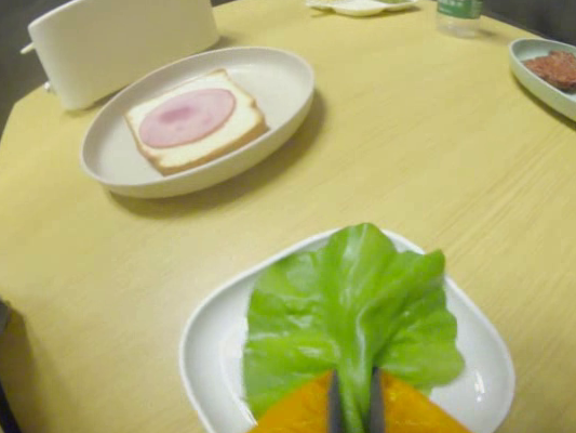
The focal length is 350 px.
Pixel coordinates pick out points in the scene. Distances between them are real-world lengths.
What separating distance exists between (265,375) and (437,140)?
0.228m

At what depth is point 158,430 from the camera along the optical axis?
0.148m

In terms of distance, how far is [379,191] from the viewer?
0.231 metres

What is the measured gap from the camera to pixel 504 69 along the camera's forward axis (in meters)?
0.317

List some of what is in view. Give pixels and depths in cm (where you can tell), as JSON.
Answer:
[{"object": "white tray", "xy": [209, 352], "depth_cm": 16.4}, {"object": "round white plate", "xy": [279, 70], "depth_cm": 31.2}, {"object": "green lettuce leaf", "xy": [345, 311]}, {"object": "white toaster", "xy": [122, 31], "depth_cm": 32.3}, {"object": "small dish", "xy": [359, 2], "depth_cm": 46.8}]

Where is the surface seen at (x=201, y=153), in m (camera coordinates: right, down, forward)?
(-0.062, -0.051, 0.242)

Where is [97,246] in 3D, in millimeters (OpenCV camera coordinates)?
(-145, 22, 239)

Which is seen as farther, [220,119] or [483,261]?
[220,119]

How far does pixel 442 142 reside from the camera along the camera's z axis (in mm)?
254

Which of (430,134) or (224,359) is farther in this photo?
(430,134)

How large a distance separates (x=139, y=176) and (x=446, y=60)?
0.345 meters

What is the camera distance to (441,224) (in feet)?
0.677

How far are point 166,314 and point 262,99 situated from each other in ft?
0.712

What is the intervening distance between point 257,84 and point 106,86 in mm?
206

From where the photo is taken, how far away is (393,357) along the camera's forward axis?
136mm

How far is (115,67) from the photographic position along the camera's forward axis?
0.353 metres

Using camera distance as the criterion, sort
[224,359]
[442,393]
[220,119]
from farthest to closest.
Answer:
[220,119] → [224,359] → [442,393]

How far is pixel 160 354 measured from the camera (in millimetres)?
178
